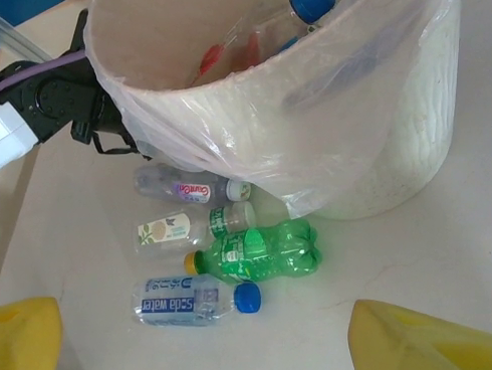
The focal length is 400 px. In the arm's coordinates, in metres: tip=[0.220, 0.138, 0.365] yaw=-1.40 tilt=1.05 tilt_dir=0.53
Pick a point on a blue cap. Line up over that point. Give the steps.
Blue cap: pixel (312, 0)
Going straight down, the gripper lands at: (406, 366)
Error right in the picture ≈ 0.014 m (measured in the arm's xy plane; from this camera angle, the point appears left of the landing spot)
Error up in the picture ≈ 0.247 m
Picture right, in the arm's axes = (cos(yaw), sin(yaw)) = (cos(-1.40), sin(-1.40)) = (0.170, -0.985)
Picture up, in the arm's axes = (-sin(yaw), cos(yaw)) = (0.985, 0.170)
Move = error right · picture right + error up · picture up = 0.014 · (0.170, -0.985) + 0.247 · (0.985, 0.170) = (0.246, 0.028) m
New position = tip + move = (0.220, 0.138) + (0.246, 0.028) = (0.466, 0.166) m
Length of the move = √(0.246² + 0.028²) = 0.248 m
Already lined up (within 0.02 m)? 0.248 ≥ 0.02, so no
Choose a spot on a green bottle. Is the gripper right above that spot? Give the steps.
Green bottle: pixel (263, 252)
Going straight down, the gripper lands at: (406, 366)
Error right in the picture ≈ -0.111 m
Error up in the picture ≈ 0.110 m
Picture right, in the arm's axes = (cos(yaw), sin(yaw)) = (cos(-1.40), sin(-1.40)) = (0.170, -0.985)
Picture up, in the arm's axes = (-sin(yaw), cos(yaw)) = (0.985, 0.170)
Move = error right · picture right + error up · picture up = -0.111 · (0.170, -0.985) + 0.110 · (0.985, 0.170) = (0.089, 0.128) m
New position = tip + move = (0.220, 0.138) + (0.089, 0.128) = (0.309, 0.266) m
Length of the move = √(0.089² + 0.128²) = 0.156 m
Lined up (within 0.02 m)? 0.156 ≥ 0.02, so no
